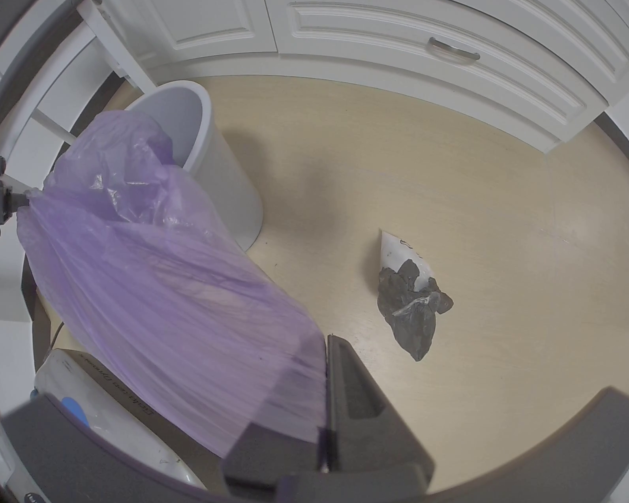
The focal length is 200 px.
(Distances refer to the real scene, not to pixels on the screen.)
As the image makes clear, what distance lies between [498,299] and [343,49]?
2.051 ft

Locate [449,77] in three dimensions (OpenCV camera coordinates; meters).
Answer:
(0.296, -0.374, 0.297)

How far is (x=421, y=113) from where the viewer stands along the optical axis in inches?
15.54

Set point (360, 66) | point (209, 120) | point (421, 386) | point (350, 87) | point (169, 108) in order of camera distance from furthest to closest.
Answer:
point (350, 87) → point (360, 66) → point (421, 386) → point (169, 108) → point (209, 120)

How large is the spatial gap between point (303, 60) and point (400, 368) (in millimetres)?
712

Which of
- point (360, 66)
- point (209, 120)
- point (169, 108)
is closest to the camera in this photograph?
point (209, 120)

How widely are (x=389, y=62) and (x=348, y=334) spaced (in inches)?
22.31

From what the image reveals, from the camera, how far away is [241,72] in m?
0.46

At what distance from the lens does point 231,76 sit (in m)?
0.48

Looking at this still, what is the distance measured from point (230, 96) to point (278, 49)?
0.19 metres

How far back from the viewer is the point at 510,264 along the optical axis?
0.32m

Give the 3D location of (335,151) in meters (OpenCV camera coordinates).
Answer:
(0.044, -0.210, 0.399)

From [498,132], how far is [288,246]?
2.008 ft

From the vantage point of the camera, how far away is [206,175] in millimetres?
188

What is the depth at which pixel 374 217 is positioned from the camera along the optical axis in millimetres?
368

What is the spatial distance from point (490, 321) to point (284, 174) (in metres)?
0.51

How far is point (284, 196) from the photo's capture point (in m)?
0.39

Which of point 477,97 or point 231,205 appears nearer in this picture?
point 231,205

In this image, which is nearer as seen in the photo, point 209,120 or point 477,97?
point 209,120

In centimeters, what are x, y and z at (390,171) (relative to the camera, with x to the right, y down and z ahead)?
(15.5, -16.0, 37.9)

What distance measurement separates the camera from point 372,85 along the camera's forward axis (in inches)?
16.15

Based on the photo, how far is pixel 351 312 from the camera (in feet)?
1.14

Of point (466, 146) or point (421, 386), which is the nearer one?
point (421, 386)
